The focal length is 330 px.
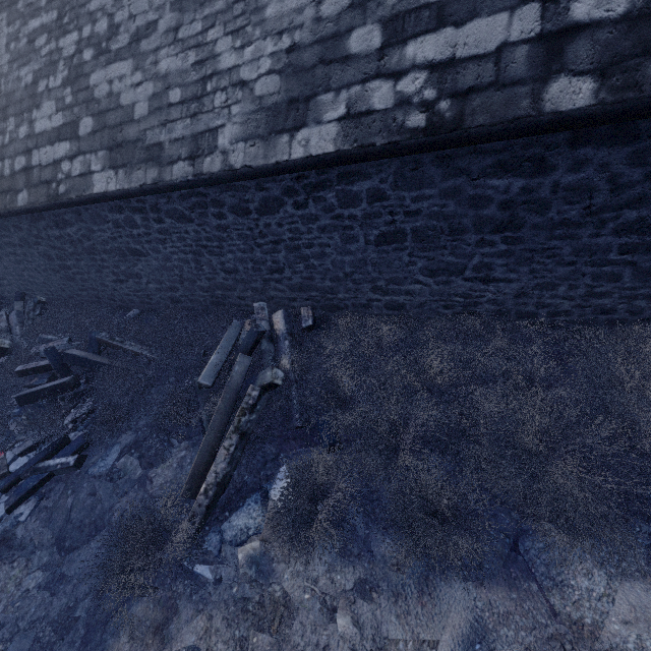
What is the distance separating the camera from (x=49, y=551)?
13.8ft

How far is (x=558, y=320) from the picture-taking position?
167 inches

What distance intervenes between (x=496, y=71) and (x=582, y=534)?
13.1 feet

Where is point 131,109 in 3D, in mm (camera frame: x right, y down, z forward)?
(-2742, -3058, 4605)

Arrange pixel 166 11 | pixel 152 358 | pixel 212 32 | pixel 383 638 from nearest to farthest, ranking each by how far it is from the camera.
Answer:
pixel 383 638, pixel 212 32, pixel 166 11, pixel 152 358

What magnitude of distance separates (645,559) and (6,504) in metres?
7.57

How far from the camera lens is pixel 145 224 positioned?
535cm

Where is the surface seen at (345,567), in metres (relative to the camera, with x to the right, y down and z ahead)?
(0.20, 2.42, 3.26)

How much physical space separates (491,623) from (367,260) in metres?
3.91

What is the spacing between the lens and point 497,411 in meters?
3.79

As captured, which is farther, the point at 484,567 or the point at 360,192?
the point at 360,192

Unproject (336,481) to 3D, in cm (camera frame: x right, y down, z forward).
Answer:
(12, 177, 368)

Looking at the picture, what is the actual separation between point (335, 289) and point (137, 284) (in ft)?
14.5

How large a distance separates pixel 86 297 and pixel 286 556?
774 centimetres

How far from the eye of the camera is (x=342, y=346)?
491 centimetres

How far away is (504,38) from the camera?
2.75 meters

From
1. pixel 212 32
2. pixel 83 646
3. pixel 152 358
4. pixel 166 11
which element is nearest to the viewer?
pixel 83 646

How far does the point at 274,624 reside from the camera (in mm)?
3096

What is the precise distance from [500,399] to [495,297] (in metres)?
1.36

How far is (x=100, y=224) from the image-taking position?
5727 mm

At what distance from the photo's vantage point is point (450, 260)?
408 centimetres

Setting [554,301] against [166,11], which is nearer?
[554,301]

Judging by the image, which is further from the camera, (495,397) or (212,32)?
(212,32)
